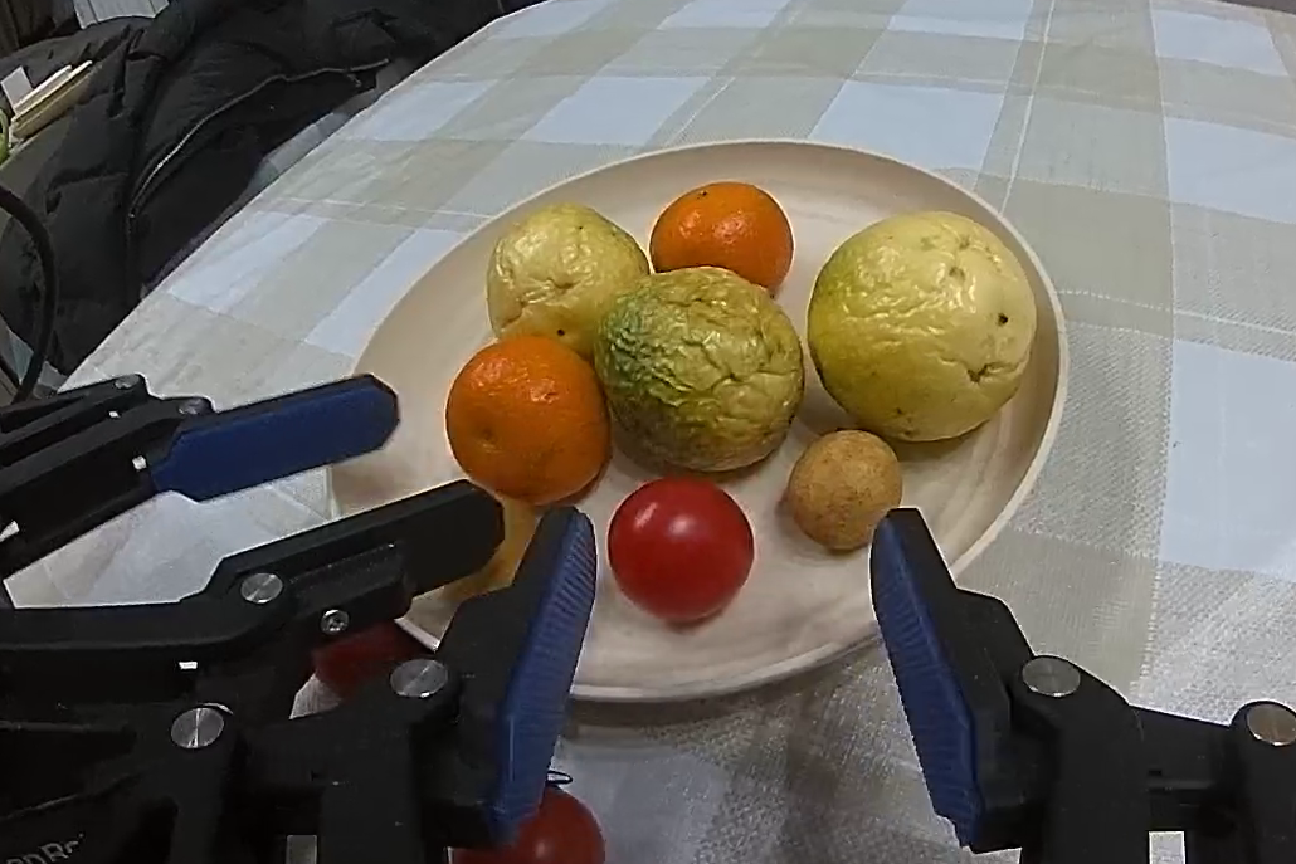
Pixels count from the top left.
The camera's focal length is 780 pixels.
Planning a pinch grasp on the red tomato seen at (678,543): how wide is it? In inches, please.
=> 1.2 inches
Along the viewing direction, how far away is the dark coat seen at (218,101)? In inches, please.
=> 24.3 inches
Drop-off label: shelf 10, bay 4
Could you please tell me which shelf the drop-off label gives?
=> The label gives shelf 10.
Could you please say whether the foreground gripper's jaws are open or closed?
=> They are open.
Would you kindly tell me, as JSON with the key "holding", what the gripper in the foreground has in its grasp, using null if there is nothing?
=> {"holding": null}
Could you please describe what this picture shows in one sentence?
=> A robot gripper with blue-padded jaws reaches over a pale plate of orange, wrinkled yellow-green, red and small brown round produce on a checked tablecloth, with another set of blue-padded fingers at the left and a dark coat in the background.
